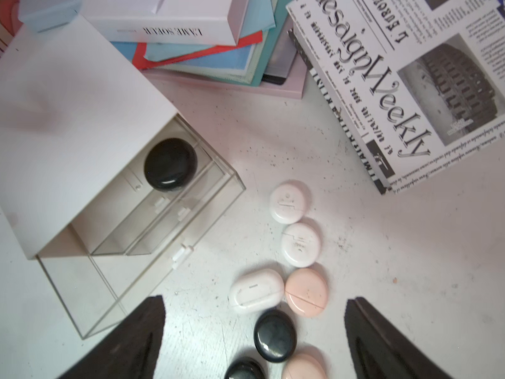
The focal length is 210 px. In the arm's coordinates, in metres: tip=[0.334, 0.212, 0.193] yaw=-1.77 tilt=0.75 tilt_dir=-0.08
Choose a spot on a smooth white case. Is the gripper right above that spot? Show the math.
Smooth white case: pixel (257, 291)
Going straight down, the gripper lands at: (275, 276)
Gap right in the image ~ -0.020 m
Gap up in the image ~ -0.015 m
Image right, in the arm's axes = (cos(yaw), sin(yaw)) = (cos(-1.77), sin(-1.77)) = (-0.198, -0.980)
Image up, in the arm's axes = (-sin(yaw), cos(yaw)) = (0.980, -0.198)
Move = gap right * image right + gap up * image up = -0.020 * (-0.198, -0.980) + (-0.015) * (0.980, -0.198) = (-0.011, 0.023) m
New position = tip + move = (0.334, 0.212) + (-0.011, 0.023) = (0.323, 0.235) m
Length of the move = sqrt((-0.011)**2 + 0.023**2) = 0.025 m
Lined up (within 0.02 m)? 0.025 >= 0.02, so no
